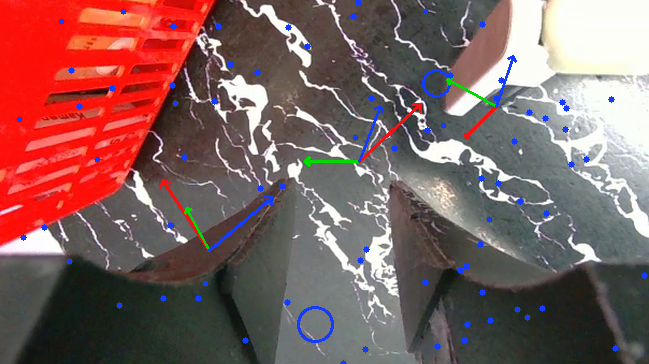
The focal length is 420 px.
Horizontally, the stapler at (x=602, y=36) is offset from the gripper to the right.
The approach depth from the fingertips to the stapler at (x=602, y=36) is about 3cm.
